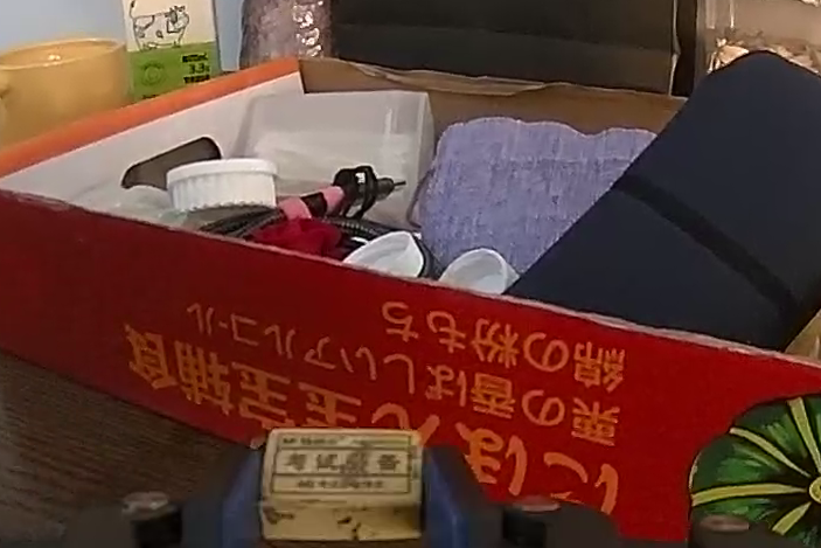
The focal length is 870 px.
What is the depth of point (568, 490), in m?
0.198
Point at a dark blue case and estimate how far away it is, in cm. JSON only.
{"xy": [712, 212], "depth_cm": 22.6}
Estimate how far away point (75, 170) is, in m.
0.340
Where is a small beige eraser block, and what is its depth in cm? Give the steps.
Location: (341, 485)
Endpoints: (341, 429), (341, 541)
Span in the image = 541 - 429 = 112 px
Actual span ≈ 1.7 cm
Distance = focal length · actual span / span in the image = 870 · 1.7 / 112 = 13.2 cm
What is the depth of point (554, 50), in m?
0.569
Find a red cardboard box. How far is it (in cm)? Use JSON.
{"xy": [454, 389], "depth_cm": 20.4}
